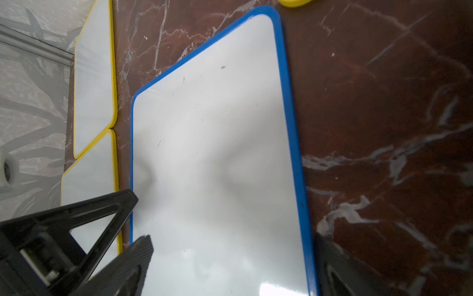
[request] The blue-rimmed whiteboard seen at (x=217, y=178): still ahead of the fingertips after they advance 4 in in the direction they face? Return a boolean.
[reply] False
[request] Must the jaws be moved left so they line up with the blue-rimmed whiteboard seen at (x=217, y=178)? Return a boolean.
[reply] True
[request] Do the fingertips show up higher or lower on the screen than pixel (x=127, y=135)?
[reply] Lower
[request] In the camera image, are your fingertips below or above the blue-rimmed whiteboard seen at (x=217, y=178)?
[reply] Below
